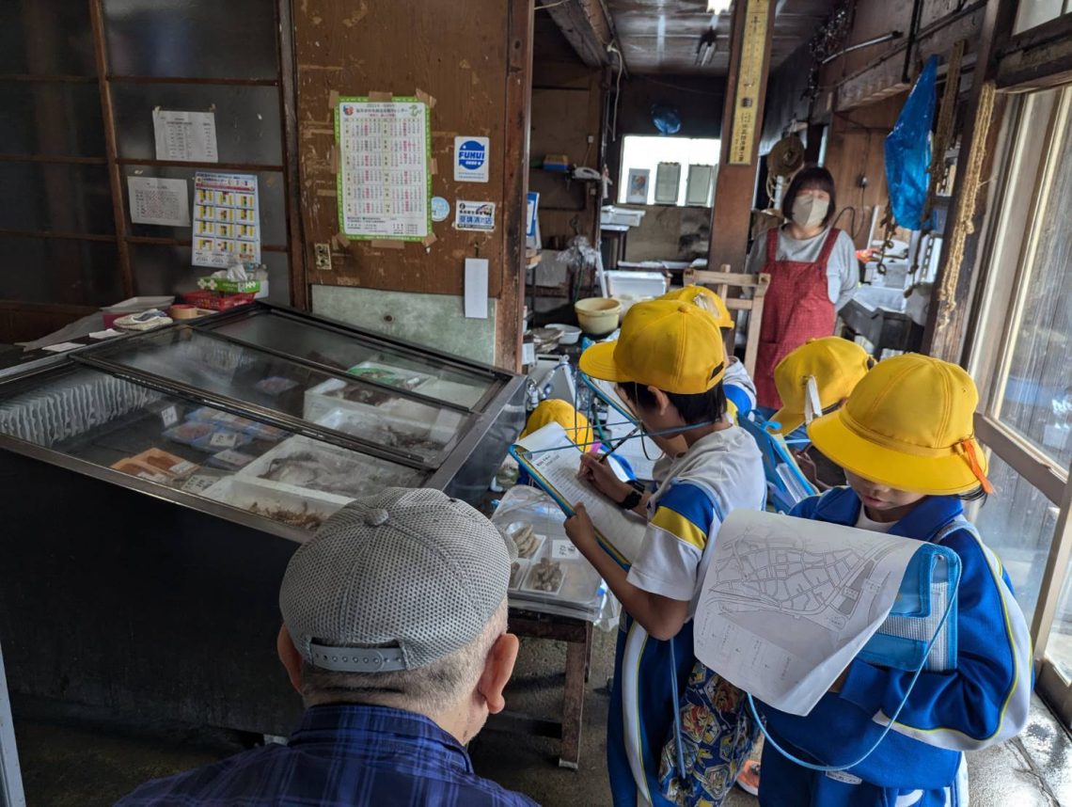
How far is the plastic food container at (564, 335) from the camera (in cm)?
610.9
